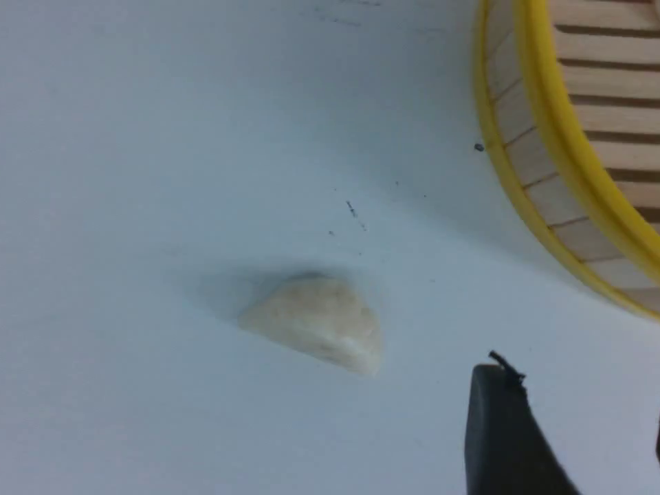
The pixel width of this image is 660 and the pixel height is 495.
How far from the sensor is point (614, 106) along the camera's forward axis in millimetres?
235

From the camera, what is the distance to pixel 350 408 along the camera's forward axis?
0.805 ft

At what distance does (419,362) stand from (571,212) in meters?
0.083

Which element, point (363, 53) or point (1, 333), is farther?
point (363, 53)

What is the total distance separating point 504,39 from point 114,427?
20.6cm

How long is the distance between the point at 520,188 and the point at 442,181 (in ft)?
0.106

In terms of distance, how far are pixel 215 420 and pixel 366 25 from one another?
0.567 feet

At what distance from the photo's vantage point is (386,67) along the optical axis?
0.264m

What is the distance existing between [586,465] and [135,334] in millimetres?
189

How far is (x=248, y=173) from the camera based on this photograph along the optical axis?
0.830ft

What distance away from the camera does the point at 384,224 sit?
0.839ft

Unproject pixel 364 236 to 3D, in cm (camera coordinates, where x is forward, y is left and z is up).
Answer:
(25.4, -1.4, 0.5)

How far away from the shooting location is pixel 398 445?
0.805 ft

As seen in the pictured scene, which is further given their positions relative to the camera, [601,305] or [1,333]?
[601,305]

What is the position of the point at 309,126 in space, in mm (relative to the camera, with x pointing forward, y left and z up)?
(258, 9, 50)

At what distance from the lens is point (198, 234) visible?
0.814ft

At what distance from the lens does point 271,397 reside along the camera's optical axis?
0.243 metres

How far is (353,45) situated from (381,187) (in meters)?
0.062

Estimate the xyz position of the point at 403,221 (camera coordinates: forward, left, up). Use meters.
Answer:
(0.257, -0.030, 0.011)

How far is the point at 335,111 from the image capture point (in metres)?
0.259
